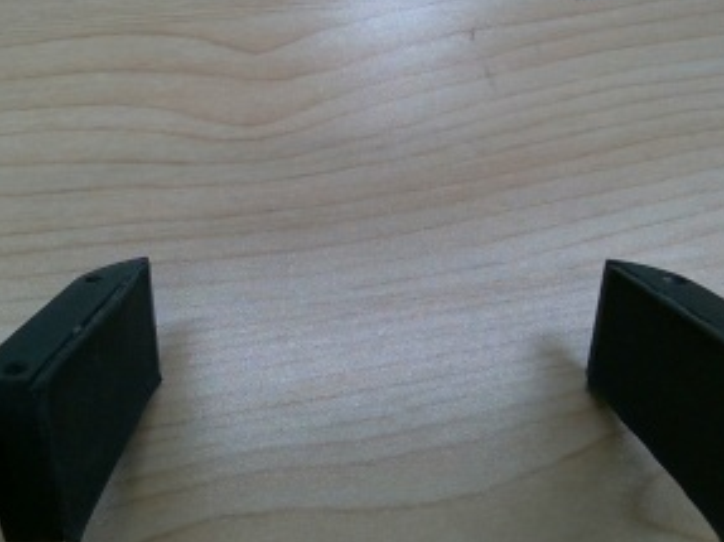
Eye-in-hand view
Pixel (495, 374) has a depth from the camera of 10.3 centimeters.
Depth comparison of pixel (589, 74) and pixel (114, 240): the farther is pixel (589, 74).
The camera's distance to pixel (505, 195) is greater than its distance to pixel (377, 502) by 3.0 centimeters.
